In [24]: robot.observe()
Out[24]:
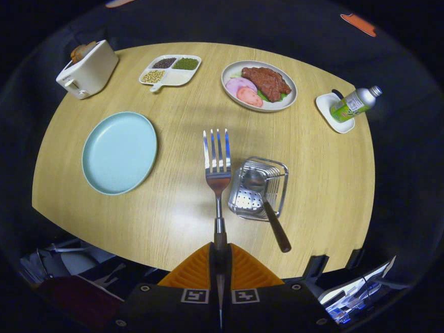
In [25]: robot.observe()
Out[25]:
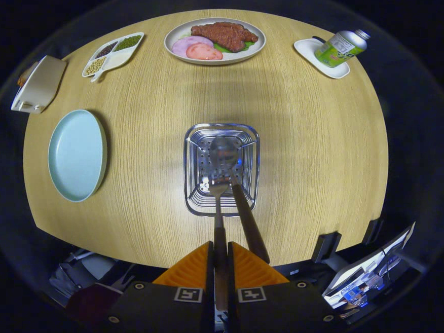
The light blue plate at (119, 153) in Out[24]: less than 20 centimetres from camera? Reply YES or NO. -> NO
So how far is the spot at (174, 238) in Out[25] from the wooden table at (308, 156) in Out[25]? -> 29.3 centimetres
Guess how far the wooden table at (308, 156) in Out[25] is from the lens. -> 26.3 centimetres
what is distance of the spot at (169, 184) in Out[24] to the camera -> 32.3 centimetres
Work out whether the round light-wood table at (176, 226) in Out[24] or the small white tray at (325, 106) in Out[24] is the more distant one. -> the small white tray
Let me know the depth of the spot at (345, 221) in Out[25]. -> 26.8 centimetres
